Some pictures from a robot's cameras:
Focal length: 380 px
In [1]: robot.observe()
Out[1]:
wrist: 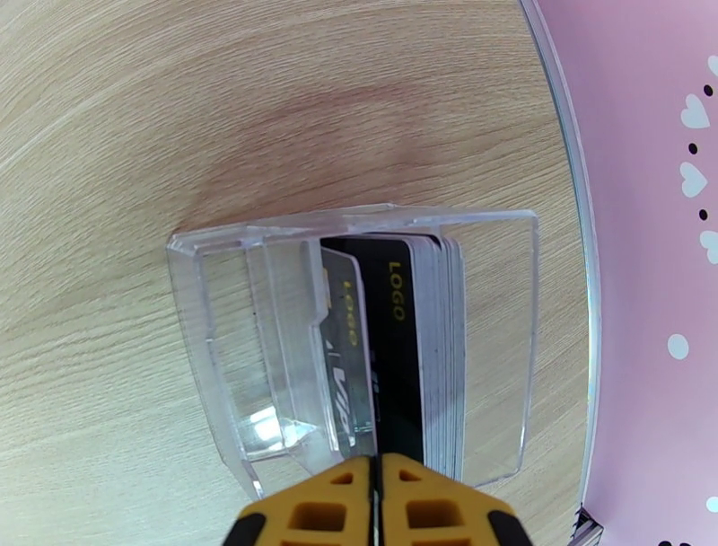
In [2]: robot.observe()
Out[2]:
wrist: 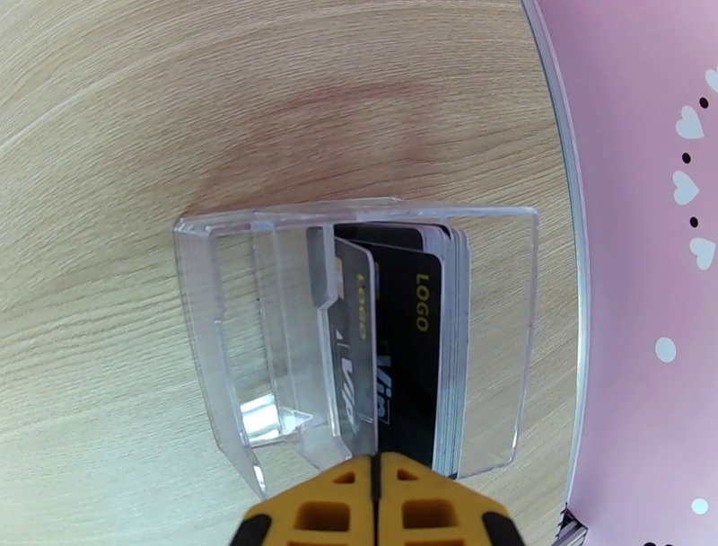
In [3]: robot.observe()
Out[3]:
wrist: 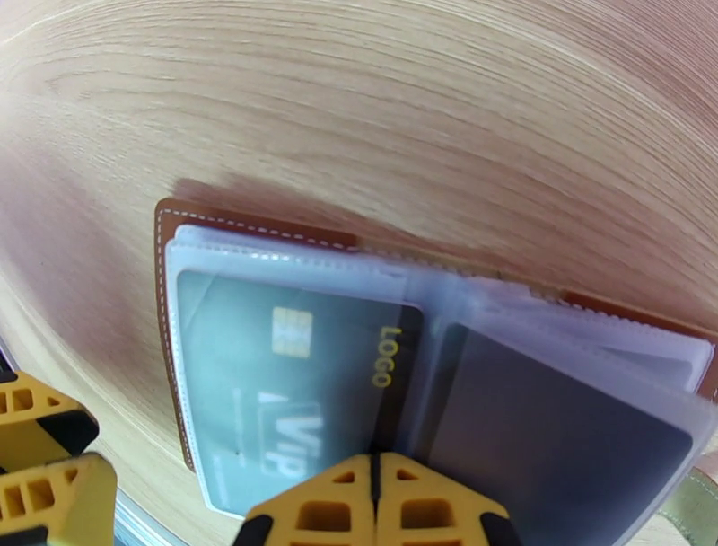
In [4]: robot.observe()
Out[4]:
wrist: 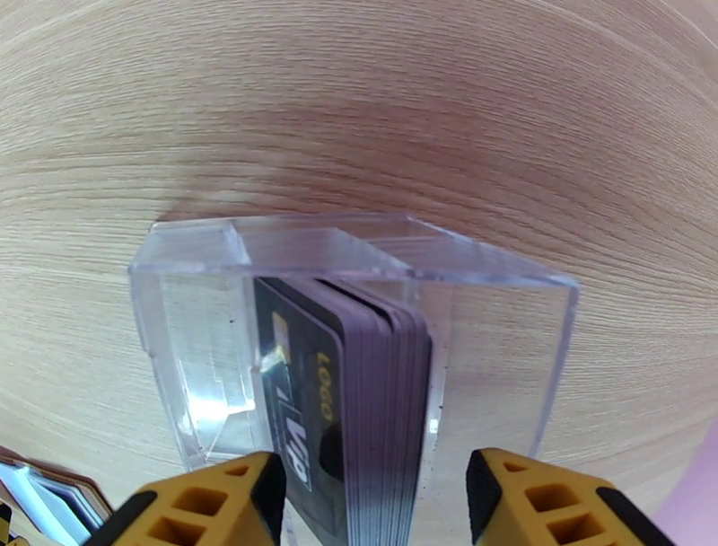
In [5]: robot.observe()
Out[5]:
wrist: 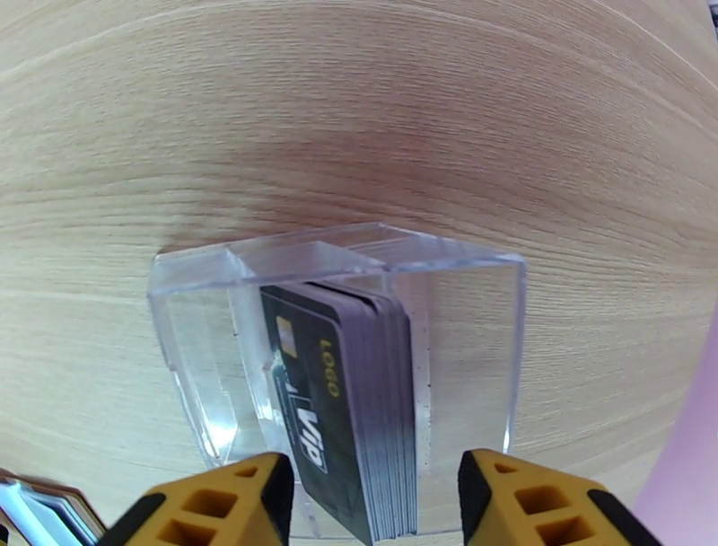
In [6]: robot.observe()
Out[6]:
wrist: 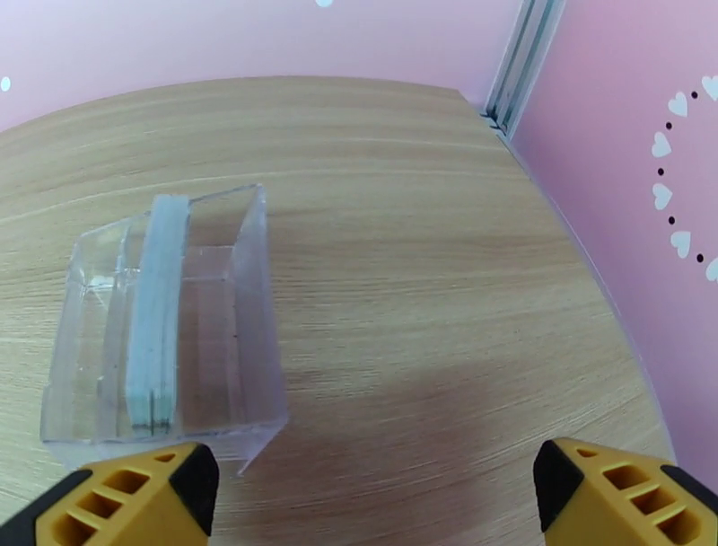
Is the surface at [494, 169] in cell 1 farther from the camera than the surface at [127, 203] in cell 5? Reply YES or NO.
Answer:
YES
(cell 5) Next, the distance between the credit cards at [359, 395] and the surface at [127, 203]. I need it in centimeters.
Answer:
11.6cm
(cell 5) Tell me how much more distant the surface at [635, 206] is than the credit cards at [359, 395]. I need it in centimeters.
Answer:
7.6cm
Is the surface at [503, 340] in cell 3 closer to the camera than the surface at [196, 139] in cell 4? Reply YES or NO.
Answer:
YES
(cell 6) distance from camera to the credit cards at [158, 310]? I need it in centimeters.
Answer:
10.6cm
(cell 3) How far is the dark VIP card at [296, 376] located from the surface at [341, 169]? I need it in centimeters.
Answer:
4.6cm
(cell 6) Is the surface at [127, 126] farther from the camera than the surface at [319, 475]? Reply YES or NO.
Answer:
YES
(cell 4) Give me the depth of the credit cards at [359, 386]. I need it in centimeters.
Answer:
7.3cm
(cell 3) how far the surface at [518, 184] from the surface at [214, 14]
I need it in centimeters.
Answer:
8.9cm
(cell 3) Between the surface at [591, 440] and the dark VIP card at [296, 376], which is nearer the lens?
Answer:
the surface at [591, 440]
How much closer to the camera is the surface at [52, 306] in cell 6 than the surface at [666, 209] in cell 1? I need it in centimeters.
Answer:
3.9cm
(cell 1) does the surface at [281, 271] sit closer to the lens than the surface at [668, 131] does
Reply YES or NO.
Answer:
YES
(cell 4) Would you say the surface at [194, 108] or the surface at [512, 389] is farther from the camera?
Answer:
the surface at [512, 389]
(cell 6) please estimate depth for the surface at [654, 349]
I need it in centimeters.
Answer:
26.1cm
